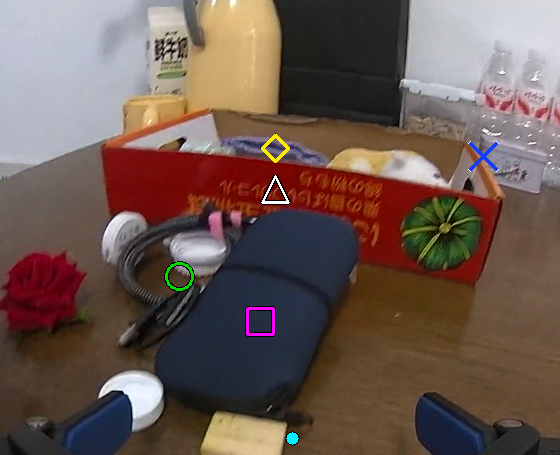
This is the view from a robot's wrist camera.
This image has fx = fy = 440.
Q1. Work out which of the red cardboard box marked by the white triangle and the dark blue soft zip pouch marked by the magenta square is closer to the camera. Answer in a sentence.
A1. The closer one is the dark blue soft zip pouch.

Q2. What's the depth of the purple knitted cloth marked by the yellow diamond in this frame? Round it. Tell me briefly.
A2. Roughly 16 inches from the viewpoint.

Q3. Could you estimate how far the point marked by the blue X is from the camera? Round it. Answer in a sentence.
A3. Its depth is about 24 inches.

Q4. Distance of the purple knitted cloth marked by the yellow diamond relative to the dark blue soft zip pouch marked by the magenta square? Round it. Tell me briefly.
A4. Best guess: 9 inches.

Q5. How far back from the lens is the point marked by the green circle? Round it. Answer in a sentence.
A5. The camera is 12 inches from the point marked by the green circle.

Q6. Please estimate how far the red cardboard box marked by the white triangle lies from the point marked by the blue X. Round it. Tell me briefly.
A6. Best guess: 16 inches.

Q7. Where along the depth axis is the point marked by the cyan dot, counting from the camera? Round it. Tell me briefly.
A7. Approximately 7 inches.

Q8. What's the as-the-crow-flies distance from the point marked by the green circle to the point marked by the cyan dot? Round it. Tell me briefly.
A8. Just about 6 inches.

